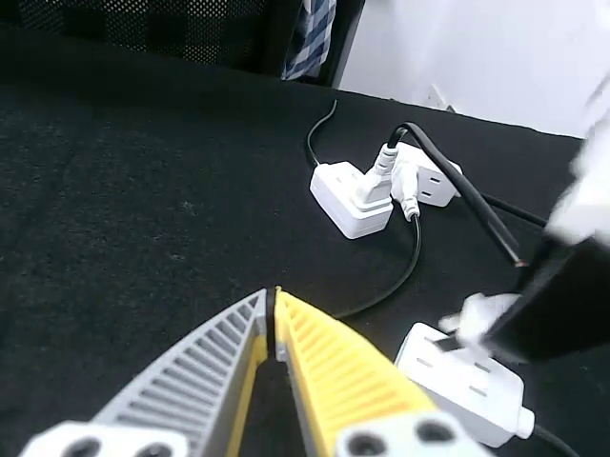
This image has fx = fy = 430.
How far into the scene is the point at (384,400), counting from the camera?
Around 8.6 cm
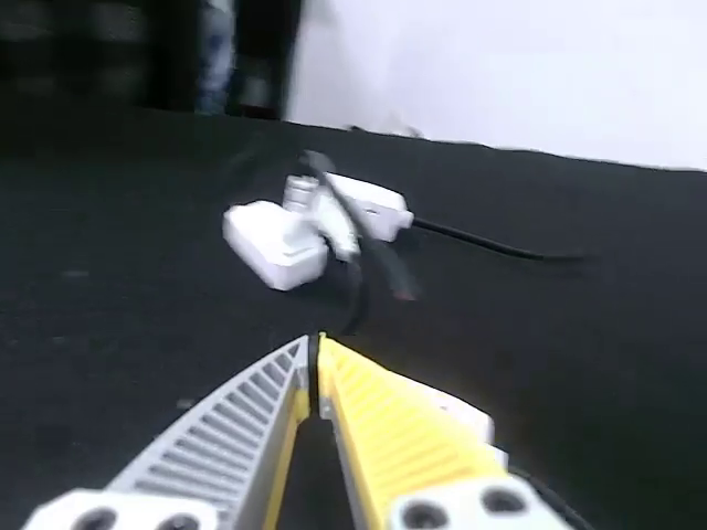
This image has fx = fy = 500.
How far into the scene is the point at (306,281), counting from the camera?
Around 25.7 cm
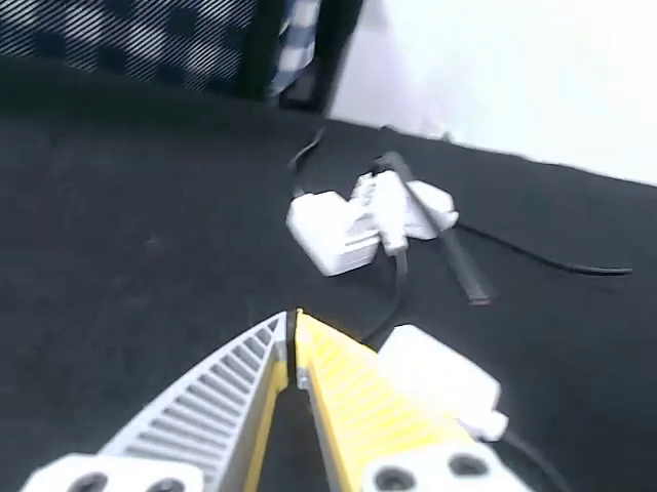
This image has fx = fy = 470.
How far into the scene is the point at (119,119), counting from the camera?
Around 31.3 cm
